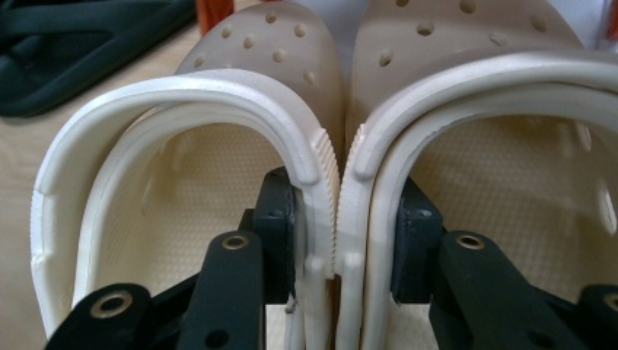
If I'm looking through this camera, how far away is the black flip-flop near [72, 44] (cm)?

31 cm.

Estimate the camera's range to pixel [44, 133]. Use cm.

30 cm.

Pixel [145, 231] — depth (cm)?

14 cm.

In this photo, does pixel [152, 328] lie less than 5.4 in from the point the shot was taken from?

Yes.

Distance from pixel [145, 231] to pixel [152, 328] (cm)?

10 cm.

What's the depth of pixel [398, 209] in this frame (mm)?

78 mm.

